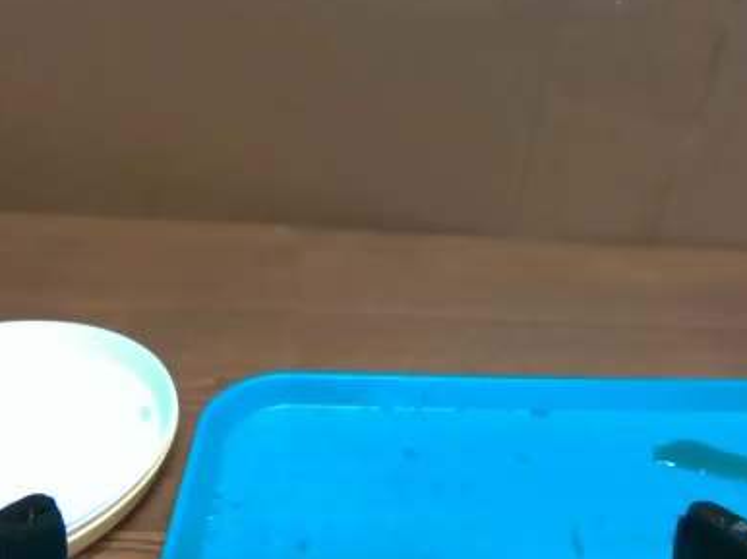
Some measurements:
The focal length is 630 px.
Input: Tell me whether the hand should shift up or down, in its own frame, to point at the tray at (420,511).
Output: Down
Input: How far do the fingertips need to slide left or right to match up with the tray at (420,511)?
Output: 1.0 inches right
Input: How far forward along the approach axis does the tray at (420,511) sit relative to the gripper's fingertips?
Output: Approximately 6.4 inches
